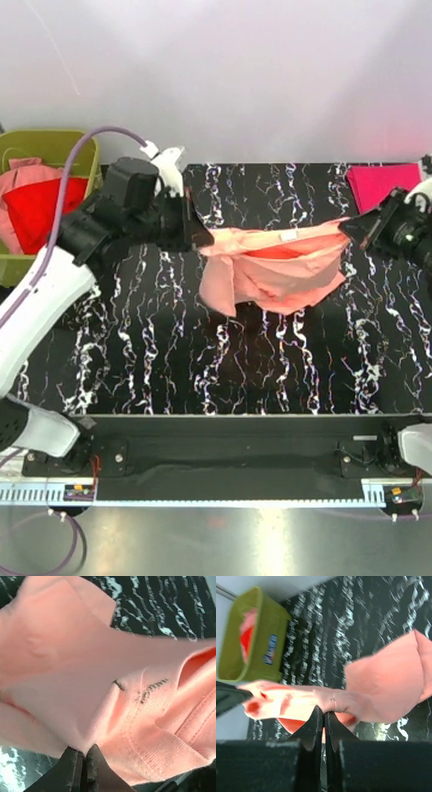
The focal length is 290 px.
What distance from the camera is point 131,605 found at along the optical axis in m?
0.563

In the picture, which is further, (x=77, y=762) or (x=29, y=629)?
(x=29, y=629)

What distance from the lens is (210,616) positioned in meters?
0.685

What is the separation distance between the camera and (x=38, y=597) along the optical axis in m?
0.438

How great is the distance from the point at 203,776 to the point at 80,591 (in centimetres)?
42.9

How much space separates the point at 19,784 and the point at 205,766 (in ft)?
1.291

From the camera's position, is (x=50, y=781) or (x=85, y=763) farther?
(x=85, y=763)

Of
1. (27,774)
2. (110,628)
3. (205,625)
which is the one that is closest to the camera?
(27,774)

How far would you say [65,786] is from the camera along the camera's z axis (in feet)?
0.268

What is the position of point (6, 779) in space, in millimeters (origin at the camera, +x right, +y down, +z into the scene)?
(-146, 138, 400)

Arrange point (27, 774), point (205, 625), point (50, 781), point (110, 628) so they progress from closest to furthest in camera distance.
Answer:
point (50, 781) → point (27, 774) → point (110, 628) → point (205, 625)

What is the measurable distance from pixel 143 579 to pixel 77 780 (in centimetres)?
55.6

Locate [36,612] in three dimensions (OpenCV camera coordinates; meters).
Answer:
(-0.107, -0.105, 0.433)

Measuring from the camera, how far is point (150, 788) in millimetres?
545

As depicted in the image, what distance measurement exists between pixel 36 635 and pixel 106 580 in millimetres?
187

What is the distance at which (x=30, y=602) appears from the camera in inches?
16.92

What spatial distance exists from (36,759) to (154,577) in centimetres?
42.5

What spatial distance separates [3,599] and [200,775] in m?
0.496

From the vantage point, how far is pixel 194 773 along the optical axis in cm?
60.1

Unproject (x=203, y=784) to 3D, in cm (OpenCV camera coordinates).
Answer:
(19.2, 20.2, 57.7)

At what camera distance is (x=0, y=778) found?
1.295 feet

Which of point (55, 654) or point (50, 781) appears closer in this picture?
point (50, 781)

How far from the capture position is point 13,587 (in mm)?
442
